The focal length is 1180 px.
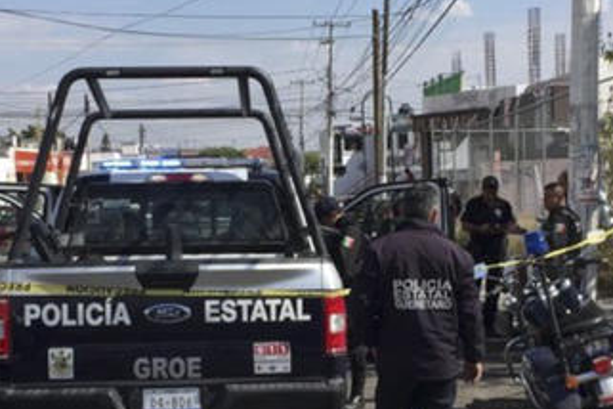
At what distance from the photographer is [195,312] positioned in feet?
20.6

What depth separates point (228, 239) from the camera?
780 cm

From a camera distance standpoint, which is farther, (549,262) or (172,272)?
(549,262)

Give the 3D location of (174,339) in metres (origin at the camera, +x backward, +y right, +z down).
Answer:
(-6.27, -0.71, 0.72)

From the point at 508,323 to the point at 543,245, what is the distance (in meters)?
0.79

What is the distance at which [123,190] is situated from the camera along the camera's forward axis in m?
7.96

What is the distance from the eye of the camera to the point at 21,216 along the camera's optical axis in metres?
6.66

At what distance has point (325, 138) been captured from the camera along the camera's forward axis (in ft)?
176

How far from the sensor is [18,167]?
5612cm

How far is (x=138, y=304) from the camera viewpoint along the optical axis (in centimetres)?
624

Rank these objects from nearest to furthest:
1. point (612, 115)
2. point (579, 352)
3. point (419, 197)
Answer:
point (419, 197) < point (579, 352) < point (612, 115)

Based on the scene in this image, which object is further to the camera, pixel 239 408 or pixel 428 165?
pixel 428 165

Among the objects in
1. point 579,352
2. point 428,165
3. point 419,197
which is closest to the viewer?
point 419,197

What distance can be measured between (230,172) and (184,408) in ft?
8.03

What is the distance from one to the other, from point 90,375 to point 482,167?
22.7m

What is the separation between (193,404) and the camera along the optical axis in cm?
623

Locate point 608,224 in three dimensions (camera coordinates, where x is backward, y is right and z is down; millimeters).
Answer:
(-12234, 3056, 213)

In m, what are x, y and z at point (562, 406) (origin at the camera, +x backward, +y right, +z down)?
(-7.67, 1.65, 1.30)

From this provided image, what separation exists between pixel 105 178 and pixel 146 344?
2.05m

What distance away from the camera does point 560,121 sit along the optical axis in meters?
36.9

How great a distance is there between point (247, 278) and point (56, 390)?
46.6 inches

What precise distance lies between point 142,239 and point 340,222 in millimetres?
2635

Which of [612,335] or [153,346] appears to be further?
[612,335]
